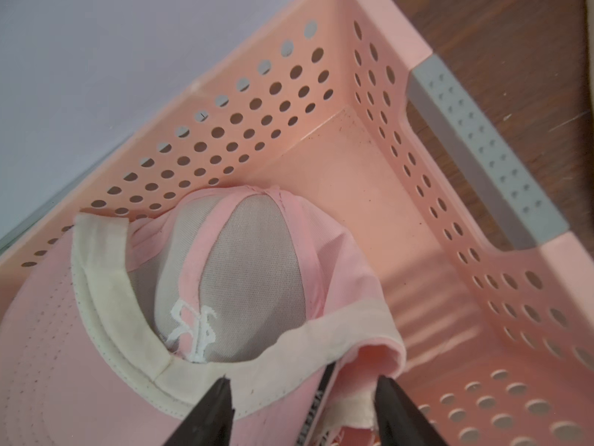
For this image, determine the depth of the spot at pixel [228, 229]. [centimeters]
15.7

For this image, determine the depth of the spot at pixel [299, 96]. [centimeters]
17.9

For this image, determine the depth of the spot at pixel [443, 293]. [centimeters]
16.1

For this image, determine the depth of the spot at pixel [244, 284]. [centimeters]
15.0

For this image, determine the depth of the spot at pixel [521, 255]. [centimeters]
9.7

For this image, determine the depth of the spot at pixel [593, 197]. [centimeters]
15.1

